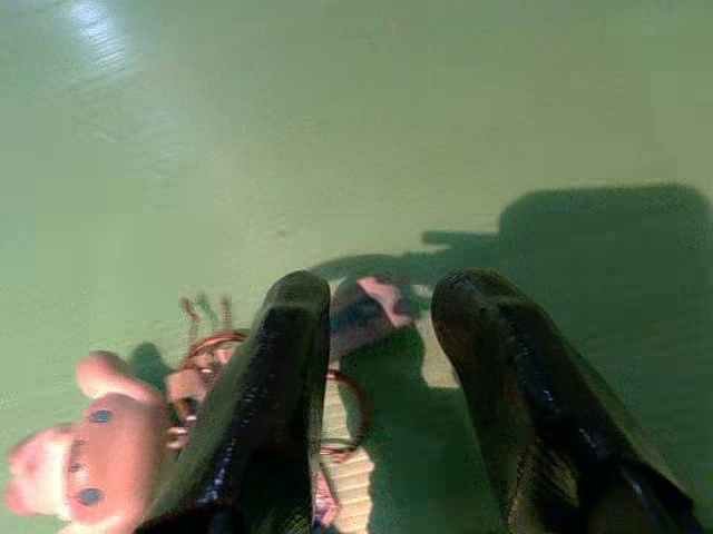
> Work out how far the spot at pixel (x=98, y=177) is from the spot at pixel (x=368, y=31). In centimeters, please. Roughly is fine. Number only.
11
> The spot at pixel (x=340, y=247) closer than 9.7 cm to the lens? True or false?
false
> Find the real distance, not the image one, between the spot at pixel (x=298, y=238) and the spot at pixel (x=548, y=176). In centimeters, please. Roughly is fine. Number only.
7
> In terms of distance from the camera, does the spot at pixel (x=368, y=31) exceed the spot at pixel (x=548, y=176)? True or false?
true
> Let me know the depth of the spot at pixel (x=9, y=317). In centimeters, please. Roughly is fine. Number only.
15
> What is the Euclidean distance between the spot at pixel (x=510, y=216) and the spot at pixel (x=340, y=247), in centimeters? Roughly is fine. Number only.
5
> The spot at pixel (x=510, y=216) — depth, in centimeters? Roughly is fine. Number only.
12
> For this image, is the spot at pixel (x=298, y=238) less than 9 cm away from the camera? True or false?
false
